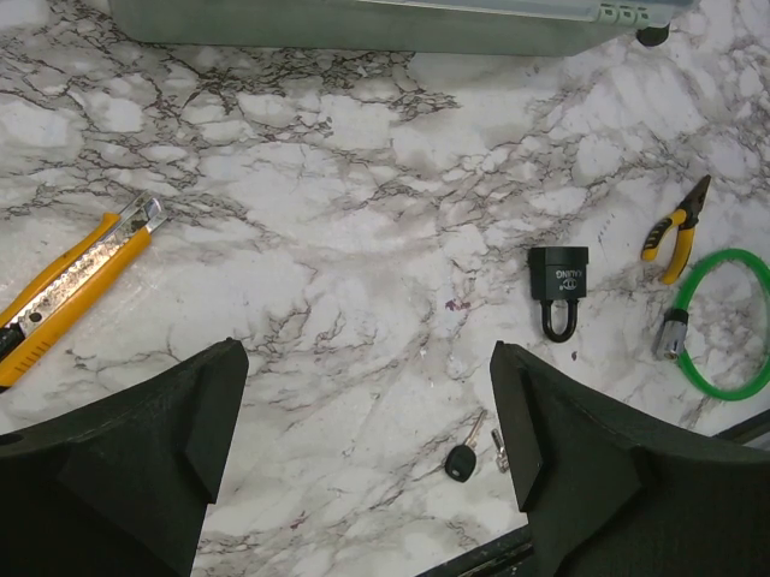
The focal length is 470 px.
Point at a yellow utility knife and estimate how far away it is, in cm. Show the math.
Position in the image: (72, 289)
Edges: (49, 266), (91, 307)
Size in pixels = √((91 − 49)² + (307 − 266)²) = 59 px
Actual size ≈ 3.1 cm
Distance = focal length × actual size ÷ size in pixels = 470 × 3.1 ÷ 59 = 24.7 cm
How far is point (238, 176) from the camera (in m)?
0.318
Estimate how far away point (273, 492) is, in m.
0.324
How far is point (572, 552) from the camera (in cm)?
8.7
